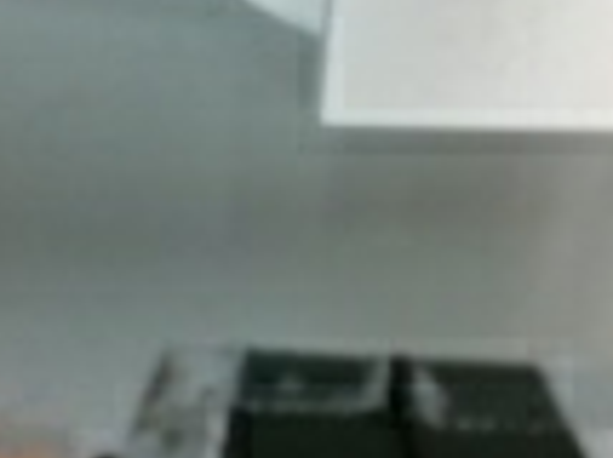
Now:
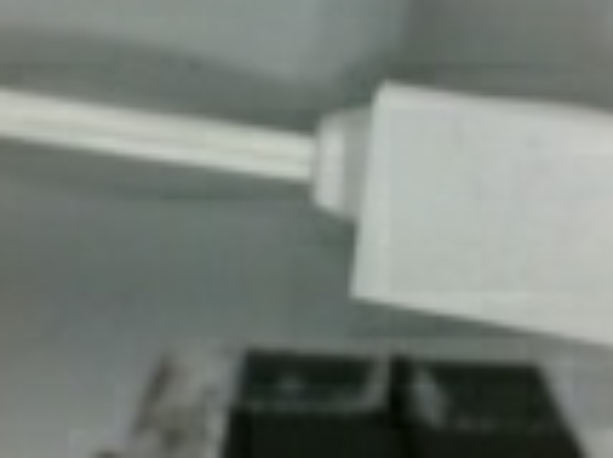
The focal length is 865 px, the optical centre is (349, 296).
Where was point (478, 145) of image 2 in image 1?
out of view
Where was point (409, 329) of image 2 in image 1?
[362, 164]
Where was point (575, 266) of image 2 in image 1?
[531, 63]
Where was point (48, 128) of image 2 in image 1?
out of view
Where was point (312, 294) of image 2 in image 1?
[257, 124]
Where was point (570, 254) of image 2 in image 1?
[525, 49]
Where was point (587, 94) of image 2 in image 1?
out of view
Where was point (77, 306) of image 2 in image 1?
[3, 132]
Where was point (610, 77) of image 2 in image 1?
out of view
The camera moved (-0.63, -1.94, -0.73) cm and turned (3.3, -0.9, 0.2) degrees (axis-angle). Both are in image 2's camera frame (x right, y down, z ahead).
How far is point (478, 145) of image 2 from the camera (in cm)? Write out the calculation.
Same point in image 1: out of view, so can't triangulate
Estimated depth ≈ 11.3 cm
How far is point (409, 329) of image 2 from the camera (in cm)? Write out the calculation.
Same point in image 1: (362, 164)
Lens distortion: small
With the camera's turn undone = (362, 164) rotated by (-3.3, 0.9, -0.2) degrees = (375, 214)
Shift in y = 214 − 329 = -115 px
Pixels from centre = 214 − 296 = -82 px
Depth = (focal length × move down − pixels from centre × move ahead) ÷ shift = (865 × (-1.94) − (-82) × (-0.73)) ÷ (-115) = (-1678.1 − 59.86) ÷ (-115) = -1737.96 ÷ (-115) = 15.1 cm
